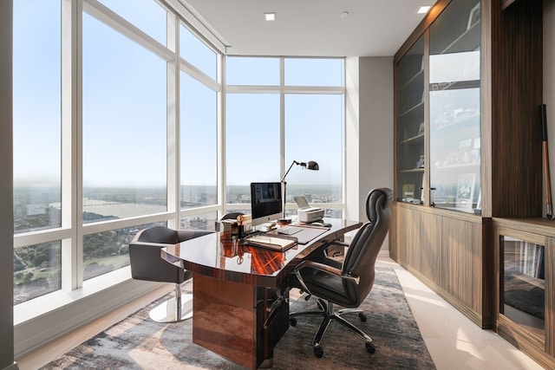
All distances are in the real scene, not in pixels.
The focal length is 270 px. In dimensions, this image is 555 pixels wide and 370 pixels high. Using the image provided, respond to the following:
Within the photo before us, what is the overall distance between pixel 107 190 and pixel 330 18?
3.25 metres

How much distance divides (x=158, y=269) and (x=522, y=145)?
3.19 m

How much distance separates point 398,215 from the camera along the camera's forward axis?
404 cm

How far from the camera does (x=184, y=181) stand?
3.84m

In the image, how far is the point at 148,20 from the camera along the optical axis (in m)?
3.18

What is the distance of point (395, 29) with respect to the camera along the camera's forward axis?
357 centimetres

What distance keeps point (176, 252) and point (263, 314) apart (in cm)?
67

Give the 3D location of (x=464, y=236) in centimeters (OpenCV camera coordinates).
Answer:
(173, 47, 251)

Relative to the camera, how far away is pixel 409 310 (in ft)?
8.50

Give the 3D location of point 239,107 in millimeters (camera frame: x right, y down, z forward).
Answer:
(-654, -1354, 4711)

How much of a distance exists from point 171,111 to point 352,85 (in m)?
2.91

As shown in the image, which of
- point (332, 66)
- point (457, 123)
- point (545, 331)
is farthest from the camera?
point (332, 66)

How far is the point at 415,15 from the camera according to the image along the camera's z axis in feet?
10.7

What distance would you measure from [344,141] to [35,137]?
4.02m

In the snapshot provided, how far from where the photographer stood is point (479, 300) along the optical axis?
2301 mm

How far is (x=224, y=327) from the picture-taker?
5.63ft

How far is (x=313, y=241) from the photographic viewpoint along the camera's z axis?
201cm

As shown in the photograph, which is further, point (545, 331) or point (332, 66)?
point (332, 66)

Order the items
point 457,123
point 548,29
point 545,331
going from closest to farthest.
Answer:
point 545,331
point 548,29
point 457,123

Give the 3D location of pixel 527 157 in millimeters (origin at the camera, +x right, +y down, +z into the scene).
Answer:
(2076, -230, 2254)

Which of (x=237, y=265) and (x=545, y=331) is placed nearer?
(x=237, y=265)

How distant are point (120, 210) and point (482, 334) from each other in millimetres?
3532

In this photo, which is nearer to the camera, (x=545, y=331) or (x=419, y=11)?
(x=545, y=331)
